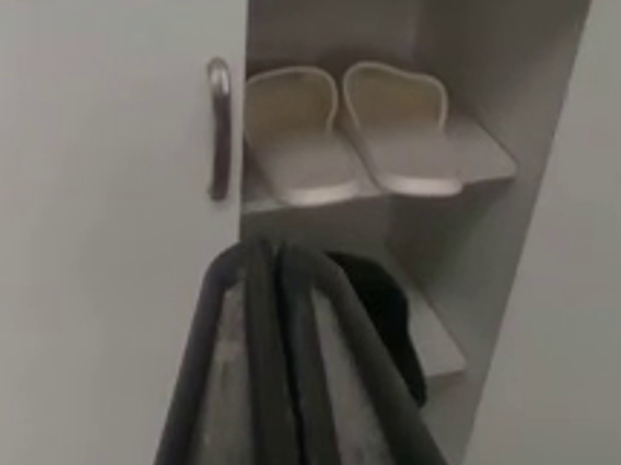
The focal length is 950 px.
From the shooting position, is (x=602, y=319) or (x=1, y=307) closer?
(x=1, y=307)

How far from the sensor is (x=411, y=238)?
930mm

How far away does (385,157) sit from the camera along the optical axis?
2.270 feet

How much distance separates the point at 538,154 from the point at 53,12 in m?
0.375

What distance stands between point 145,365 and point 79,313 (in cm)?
7.0

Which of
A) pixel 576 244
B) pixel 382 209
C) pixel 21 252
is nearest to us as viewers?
pixel 21 252

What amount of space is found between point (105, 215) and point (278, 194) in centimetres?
15.3

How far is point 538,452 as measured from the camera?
781mm

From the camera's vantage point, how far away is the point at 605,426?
0.731 meters

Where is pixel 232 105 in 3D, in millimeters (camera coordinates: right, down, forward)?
(-44, -69, 528)

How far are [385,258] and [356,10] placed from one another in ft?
0.847

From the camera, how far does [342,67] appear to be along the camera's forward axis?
2.854ft

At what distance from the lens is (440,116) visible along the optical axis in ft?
2.467

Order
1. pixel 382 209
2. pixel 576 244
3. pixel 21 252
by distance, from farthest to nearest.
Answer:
pixel 382 209, pixel 576 244, pixel 21 252

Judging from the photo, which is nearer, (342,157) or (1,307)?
(1,307)

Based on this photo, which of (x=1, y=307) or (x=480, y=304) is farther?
(x=480, y=304)

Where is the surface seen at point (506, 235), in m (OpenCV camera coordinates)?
(0.150, 0.004, 0.761)

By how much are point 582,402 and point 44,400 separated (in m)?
0.400

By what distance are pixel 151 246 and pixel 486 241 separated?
326 mm

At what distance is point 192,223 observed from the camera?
57.0 cm

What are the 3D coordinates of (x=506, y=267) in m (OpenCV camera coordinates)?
(0.151, 0.029, 0.764)

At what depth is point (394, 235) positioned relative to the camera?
38.16 inches

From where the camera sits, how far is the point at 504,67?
2.416ft
